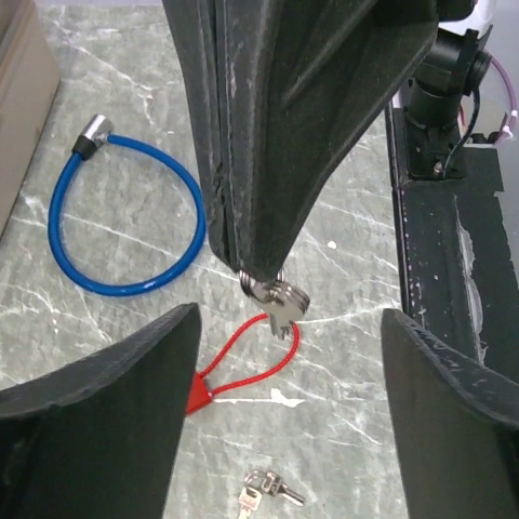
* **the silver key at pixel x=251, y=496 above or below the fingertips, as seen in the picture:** below
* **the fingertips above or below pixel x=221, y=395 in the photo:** above
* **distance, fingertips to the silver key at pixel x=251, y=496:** 0.328m
